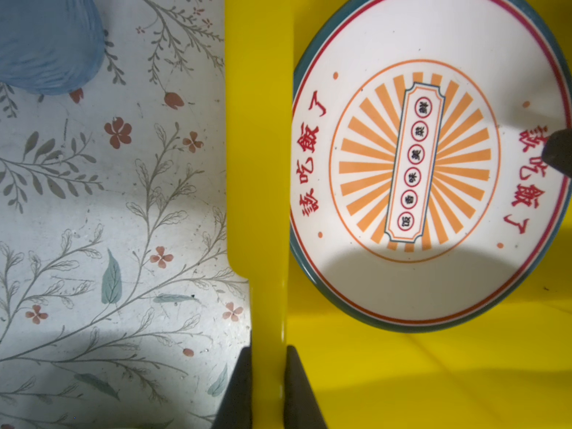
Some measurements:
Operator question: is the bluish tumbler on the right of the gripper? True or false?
false

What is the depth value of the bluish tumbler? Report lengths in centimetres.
roughly 10.5 cm

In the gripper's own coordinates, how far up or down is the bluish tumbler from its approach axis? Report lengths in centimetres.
up: 10.3 cm

